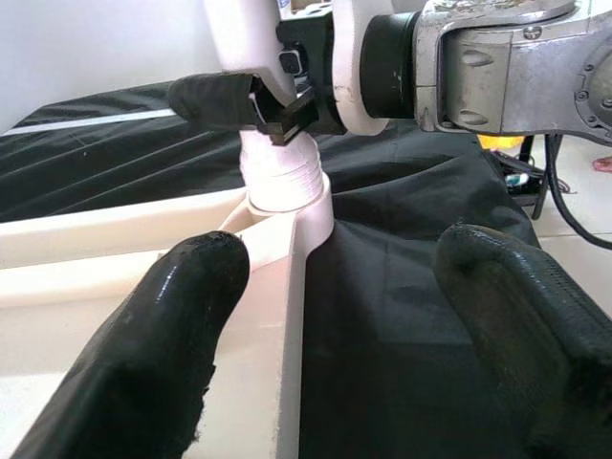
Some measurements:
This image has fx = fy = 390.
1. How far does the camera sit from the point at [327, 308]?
I'd say 10.0 inches.
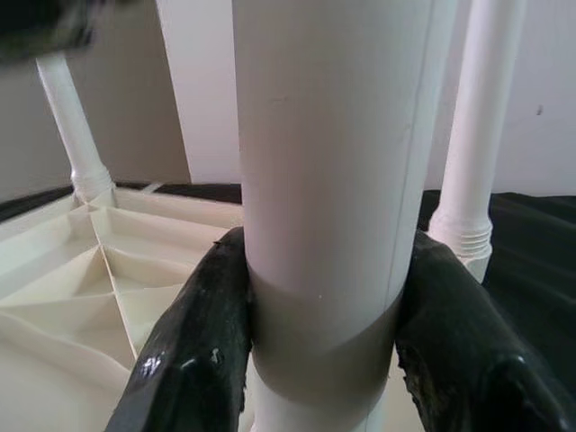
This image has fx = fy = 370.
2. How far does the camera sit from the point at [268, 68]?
I'd say 2.3 inches.
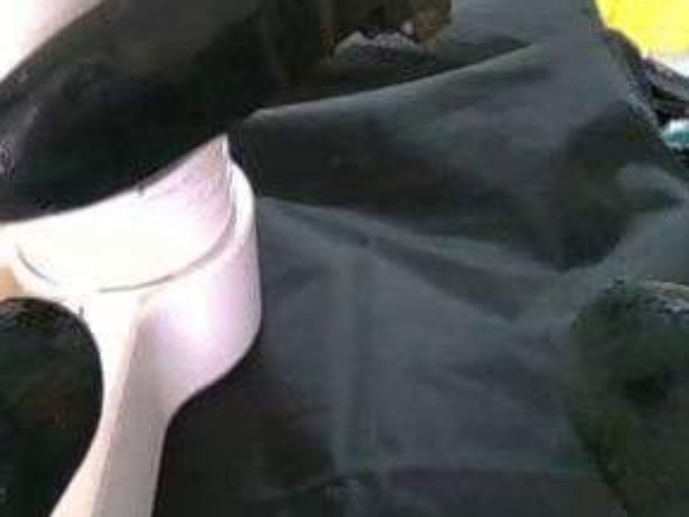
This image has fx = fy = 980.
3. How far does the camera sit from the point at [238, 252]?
I'd say 9.1 inches.
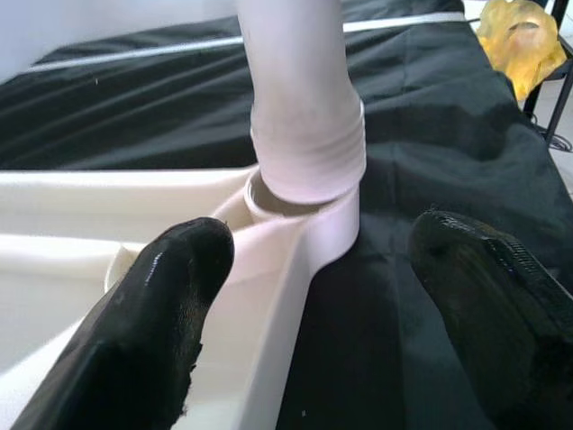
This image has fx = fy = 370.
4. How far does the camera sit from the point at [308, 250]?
I'd say 7.4 inches.
